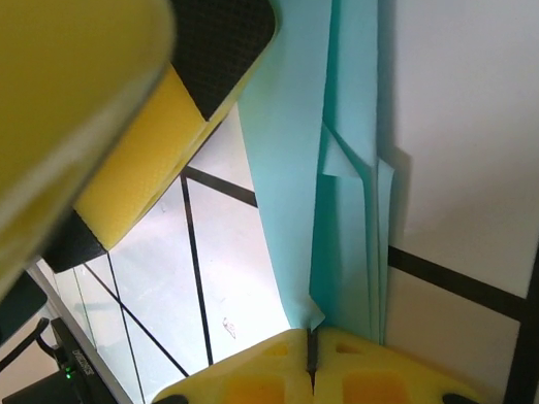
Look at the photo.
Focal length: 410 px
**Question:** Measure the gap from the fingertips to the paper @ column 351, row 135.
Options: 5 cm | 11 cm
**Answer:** 5 cm

